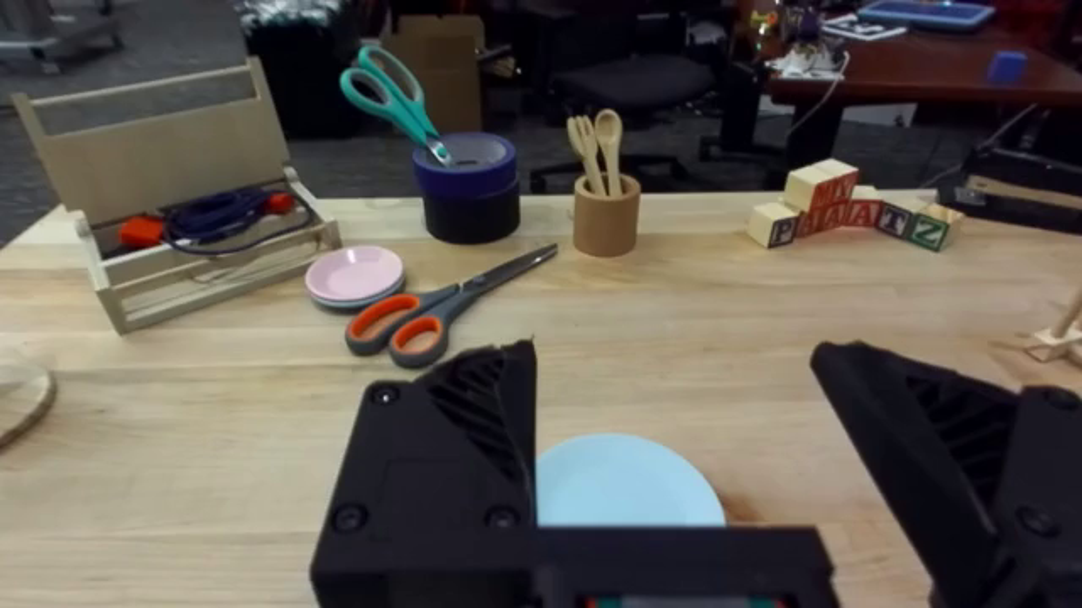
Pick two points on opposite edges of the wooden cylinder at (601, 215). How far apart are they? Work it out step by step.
Actual size: about 5.7 cm
Edge pixels: (573, 215), (638, 215)
Size in pixels = 638 - 573 = 65 px
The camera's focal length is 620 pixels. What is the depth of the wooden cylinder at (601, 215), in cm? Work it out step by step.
Depth = focal length * actual size / size in pixels = 620 * 5.7 / 65 = 54.4 cm
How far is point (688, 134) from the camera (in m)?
2.991
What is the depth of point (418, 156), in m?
0.566
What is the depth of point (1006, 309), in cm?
48.9
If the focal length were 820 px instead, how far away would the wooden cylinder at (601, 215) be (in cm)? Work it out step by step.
Depth = focal length * actual size / size in pixels = 820 * 5.7 / 65 = 71.9 cm
